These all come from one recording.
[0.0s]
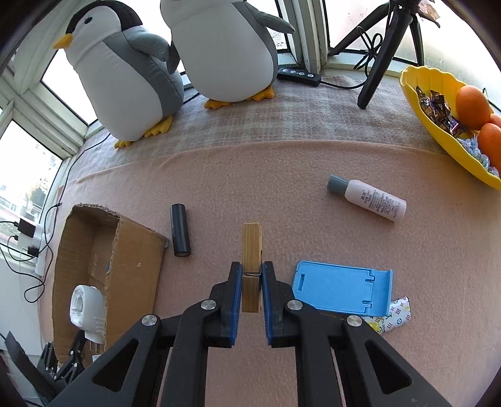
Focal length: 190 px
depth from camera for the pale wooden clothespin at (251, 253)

0.117 metres

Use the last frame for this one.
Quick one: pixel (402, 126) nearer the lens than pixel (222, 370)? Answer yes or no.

no

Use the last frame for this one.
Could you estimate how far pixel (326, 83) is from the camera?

0.213 metres

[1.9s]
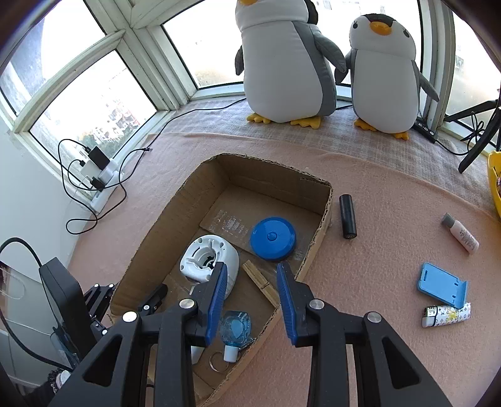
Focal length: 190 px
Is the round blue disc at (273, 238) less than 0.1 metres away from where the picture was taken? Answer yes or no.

no

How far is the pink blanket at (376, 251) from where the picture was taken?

0.183 metres

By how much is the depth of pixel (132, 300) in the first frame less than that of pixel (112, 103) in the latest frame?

0.274 metres

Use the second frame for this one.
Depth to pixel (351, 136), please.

0.276 metres

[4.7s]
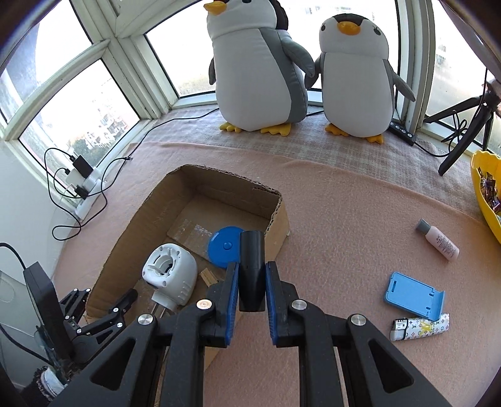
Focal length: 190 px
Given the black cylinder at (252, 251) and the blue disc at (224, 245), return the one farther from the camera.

the blue disc

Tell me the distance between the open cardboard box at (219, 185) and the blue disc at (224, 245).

0.077 metres

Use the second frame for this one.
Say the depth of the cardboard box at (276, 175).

0.215 metres

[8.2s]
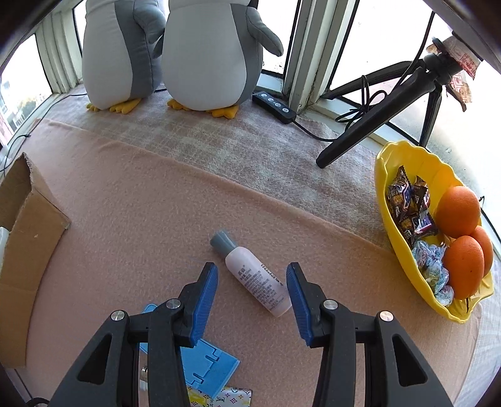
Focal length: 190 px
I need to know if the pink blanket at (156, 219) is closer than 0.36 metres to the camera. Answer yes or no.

yes

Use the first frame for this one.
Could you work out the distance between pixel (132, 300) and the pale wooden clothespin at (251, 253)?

0.119 metres

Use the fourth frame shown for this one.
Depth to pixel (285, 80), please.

0.220 metres

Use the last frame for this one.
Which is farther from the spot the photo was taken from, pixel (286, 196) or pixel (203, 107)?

pixel (203, 107)

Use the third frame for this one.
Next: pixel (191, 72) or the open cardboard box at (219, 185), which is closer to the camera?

the open cardboard box at (219, 185)

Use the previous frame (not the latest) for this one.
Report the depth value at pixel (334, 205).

0.226 metres

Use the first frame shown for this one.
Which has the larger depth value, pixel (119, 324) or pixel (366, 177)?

pixel (366, 177)

